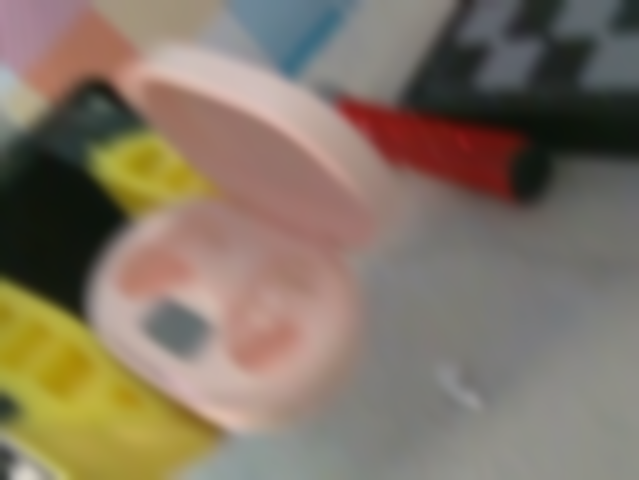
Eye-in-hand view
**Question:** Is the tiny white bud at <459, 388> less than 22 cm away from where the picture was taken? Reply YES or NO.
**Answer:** NO

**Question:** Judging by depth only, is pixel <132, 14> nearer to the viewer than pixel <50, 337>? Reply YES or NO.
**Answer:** NO

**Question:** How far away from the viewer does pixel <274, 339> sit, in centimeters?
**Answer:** About 13.9 cm

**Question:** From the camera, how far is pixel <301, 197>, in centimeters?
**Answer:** About 14.4 cm

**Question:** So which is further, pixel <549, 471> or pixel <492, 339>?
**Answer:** Pixel <492, 339>

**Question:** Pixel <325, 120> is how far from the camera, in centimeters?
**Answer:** About 12.3 cm

